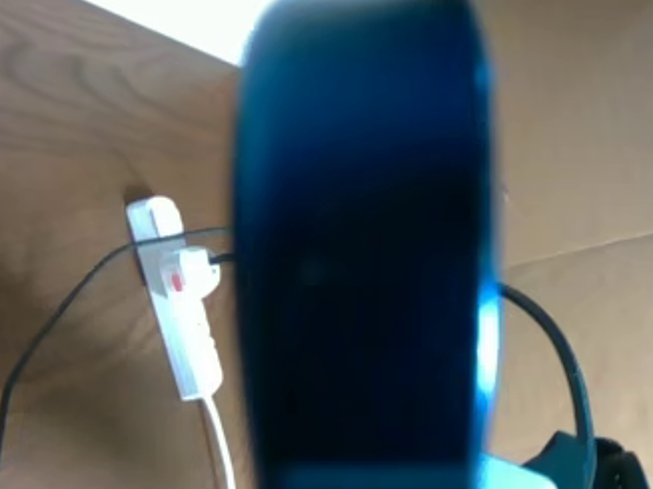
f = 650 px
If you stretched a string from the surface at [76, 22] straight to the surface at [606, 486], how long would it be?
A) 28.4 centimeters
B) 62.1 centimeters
B
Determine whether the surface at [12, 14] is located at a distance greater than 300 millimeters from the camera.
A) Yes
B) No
A
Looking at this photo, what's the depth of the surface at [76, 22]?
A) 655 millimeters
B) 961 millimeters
A
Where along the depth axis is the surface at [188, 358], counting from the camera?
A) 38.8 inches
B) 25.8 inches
B
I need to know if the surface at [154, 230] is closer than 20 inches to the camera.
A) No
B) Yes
A
